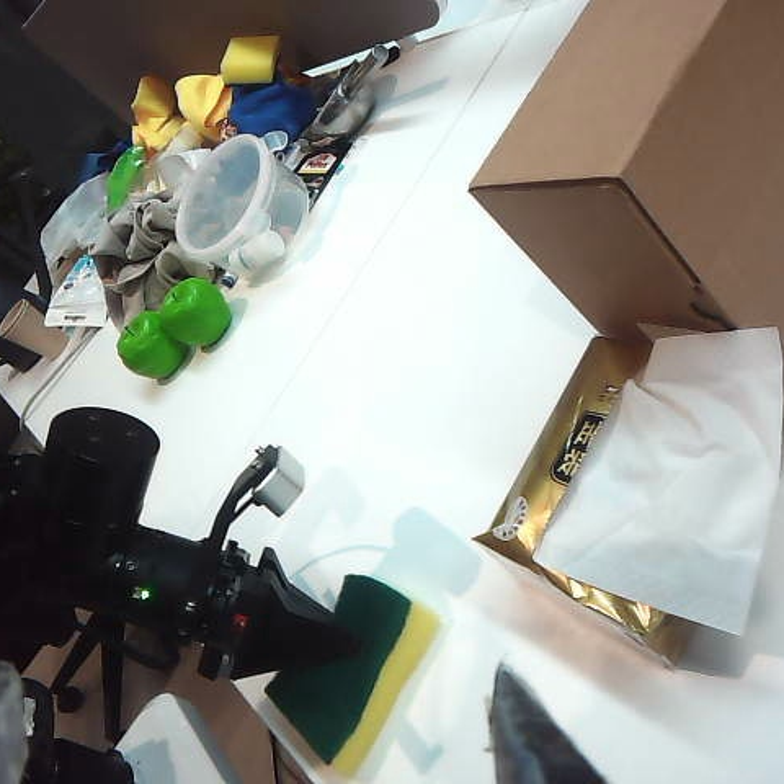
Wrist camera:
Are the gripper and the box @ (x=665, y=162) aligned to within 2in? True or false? False.
